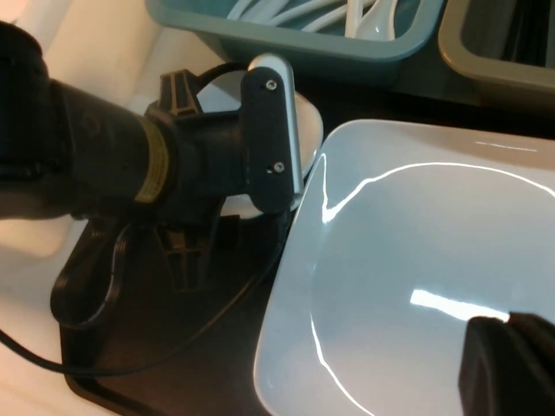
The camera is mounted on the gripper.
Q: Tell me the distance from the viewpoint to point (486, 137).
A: around 38.9 centimeters
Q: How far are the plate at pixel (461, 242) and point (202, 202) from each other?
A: around 19.0 centimeters
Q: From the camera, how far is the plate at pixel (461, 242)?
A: around 37.2 centimeters
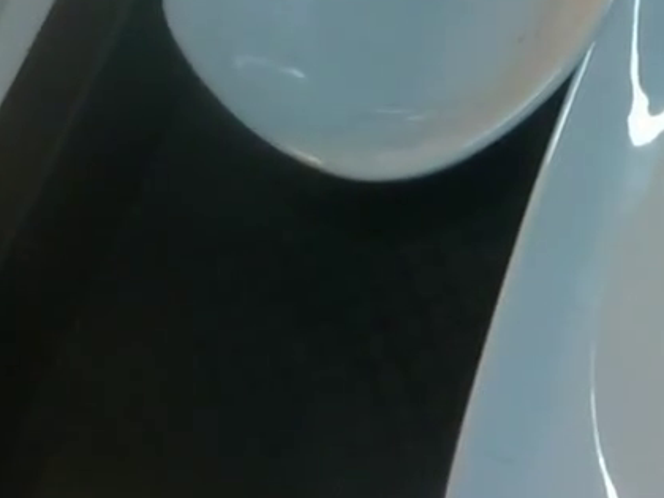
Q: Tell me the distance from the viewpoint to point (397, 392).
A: around 40.3 centimeters
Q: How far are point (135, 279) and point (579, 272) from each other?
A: around 13.9 centimeters
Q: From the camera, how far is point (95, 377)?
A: around 44.5 centimeters
